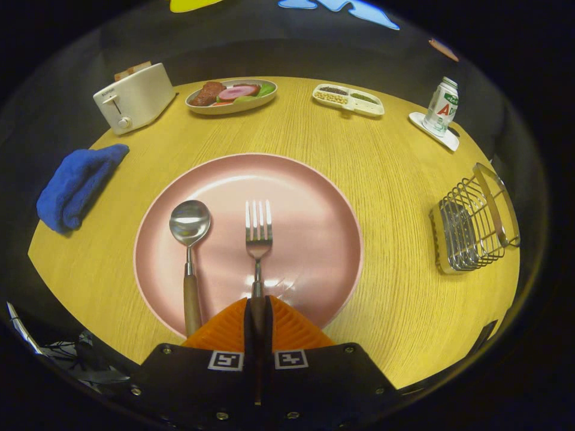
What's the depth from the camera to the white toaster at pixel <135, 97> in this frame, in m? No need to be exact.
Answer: 0.23 m
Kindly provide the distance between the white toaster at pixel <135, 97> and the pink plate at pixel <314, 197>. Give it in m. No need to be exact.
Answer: 0.41 m
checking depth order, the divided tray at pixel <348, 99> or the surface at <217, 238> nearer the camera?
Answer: the surface at <217, 238>
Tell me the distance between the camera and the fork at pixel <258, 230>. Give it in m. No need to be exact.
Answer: 0.17 m
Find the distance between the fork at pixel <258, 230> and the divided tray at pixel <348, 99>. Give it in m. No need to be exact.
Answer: 0.40 m
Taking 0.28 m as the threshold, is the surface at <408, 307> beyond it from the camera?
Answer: no
